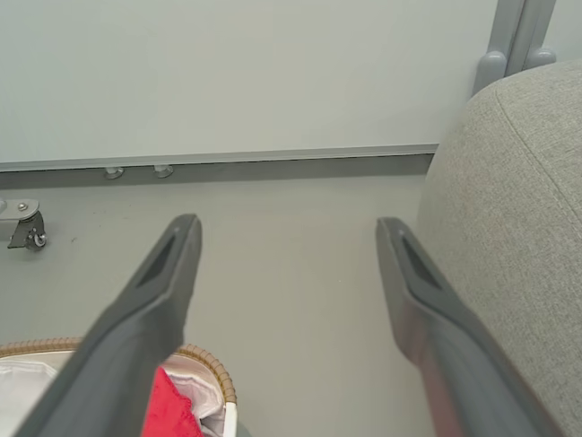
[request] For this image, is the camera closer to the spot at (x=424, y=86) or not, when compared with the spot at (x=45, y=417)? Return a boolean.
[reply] false
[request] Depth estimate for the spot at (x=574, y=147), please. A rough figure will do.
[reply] around 296 millimeters
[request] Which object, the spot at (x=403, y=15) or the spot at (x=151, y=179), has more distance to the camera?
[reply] the spot at (x=151, y=179)
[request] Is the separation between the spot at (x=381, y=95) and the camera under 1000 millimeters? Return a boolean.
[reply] true
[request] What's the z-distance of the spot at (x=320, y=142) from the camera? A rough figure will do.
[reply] around 740 millimeters
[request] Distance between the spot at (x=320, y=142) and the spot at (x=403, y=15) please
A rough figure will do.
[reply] around 234 millimeters
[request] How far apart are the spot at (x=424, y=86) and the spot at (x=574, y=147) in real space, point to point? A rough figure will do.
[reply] around 401 millimeters
